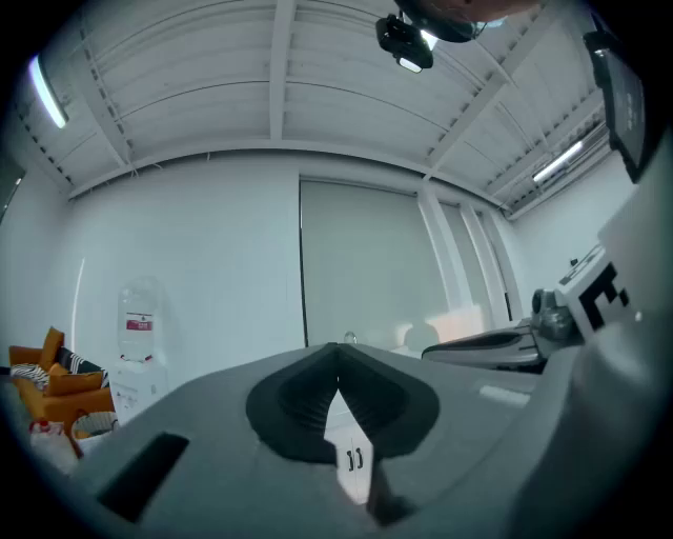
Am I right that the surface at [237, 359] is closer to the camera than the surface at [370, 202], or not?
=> Yes.
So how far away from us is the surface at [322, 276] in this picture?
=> 1.30 meters.
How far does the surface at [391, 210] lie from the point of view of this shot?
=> 1.76 meters.
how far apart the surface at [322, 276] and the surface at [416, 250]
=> 1.11 meters.
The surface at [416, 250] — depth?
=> 1.66 meters.
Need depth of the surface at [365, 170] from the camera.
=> 1.63 meters.
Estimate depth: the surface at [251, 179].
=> 1.25 meters.
